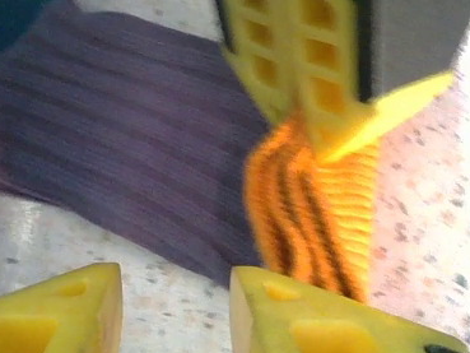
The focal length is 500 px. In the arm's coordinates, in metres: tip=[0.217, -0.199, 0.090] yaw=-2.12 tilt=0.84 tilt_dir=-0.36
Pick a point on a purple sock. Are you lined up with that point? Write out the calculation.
Purple sock: pixel (112, 117)
Where the gripper would land, going straight down: (223, 293)
Offset right in the image ≈ -0.038 m
Offset up in the image ≈ 0.061 m
Image right, in the arm's axes = (cos(yaw), sin(yaw)) = (cos(-2.12), sin(-2.12)) = (-0.522, -0.853)
Image up, in the arm's axes = (-sin(yaw), cos(yaw)) = (0.853, -0.522)
Move = offset right × image right + offset up × image up = -0.038 × (-0.522, -0.853) + 0.061 × (0.853, -0.522) = (0.072, 0.001) m
New position = tip + move = (0.217, -0.199) + (0.072, 0.001) = (0.289, -0.198) m
Length of the move = √(0.072² + 0.001²) = 0.072 m
Lined up (within 0.02 m)? 0.072 ≥ 0.02, so no
